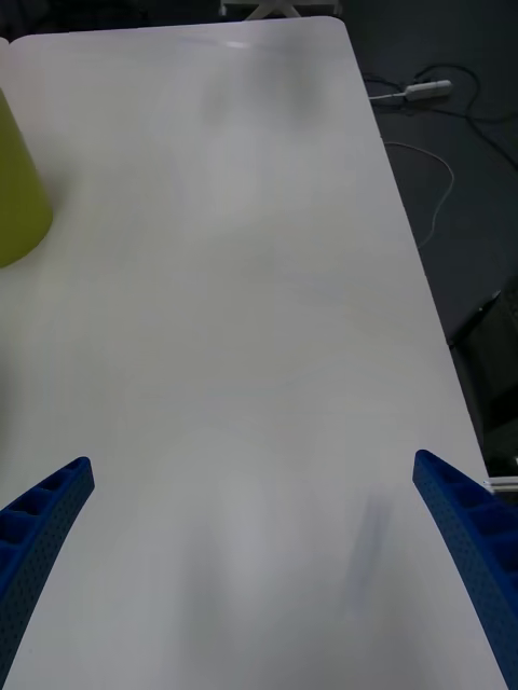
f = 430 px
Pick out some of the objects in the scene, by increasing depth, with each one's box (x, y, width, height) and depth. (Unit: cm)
- white cable: [384, 141, 71, 108]; 165.8 cm
- black cable: [414, 63, 104, 108]; 186.7 cm
- black cable: [413, 64, 105, 60]; 190.0 cm
- white power strip: [369, 80, 84, 21]; 194.3 cm
- black cable: [371, 101, 147, 24]; 194.7 cm
- black cable: [362, 72, 39, 17]; 207.8 cm

